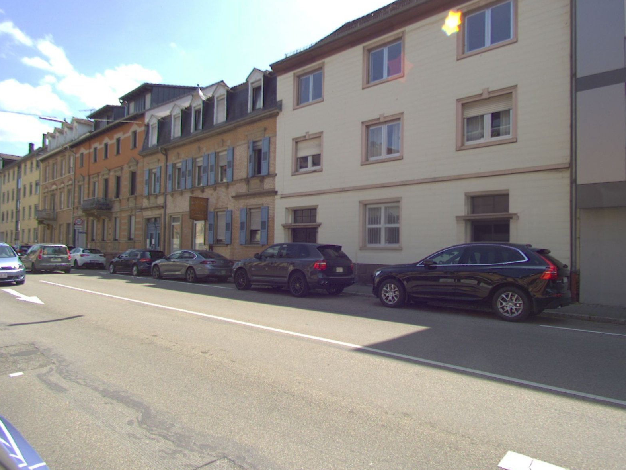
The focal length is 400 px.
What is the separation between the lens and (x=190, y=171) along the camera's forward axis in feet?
80.2

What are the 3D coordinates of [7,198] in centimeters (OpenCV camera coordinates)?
(-4369, -500, 5755)

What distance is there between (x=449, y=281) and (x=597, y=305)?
184 inches

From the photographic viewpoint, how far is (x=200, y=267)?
1666 centimetres

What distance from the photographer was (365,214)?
1563 cm

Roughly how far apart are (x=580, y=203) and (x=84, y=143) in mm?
37965

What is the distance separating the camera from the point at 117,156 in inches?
1277

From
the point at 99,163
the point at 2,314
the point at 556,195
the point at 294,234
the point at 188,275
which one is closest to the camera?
the point at 2,314

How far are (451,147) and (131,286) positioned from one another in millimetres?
12685

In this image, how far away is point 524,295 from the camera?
8.05 meters

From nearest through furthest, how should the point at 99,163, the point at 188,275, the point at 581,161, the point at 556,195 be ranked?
the point at 581,161 → the point at 556,195 → the point at 188,275 → the point at 99,163

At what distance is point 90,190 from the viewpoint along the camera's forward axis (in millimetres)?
35881

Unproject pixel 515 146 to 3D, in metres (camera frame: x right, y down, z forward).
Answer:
(6.11, -2.58, 11.86)

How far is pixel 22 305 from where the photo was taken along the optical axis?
1023cm

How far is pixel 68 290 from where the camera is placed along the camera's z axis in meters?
13.8

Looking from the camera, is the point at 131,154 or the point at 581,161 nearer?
the point at 581,161

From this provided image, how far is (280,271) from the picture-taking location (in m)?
12.8

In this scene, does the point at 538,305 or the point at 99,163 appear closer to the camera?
the point at 538,305

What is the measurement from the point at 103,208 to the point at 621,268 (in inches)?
1304

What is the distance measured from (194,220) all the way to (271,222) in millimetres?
5719

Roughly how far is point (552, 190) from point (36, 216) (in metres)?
54.3

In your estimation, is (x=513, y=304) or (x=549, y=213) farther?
(x=549, y=213)

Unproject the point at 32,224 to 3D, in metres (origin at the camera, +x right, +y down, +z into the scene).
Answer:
(-33.52, -1.30, 48.11)
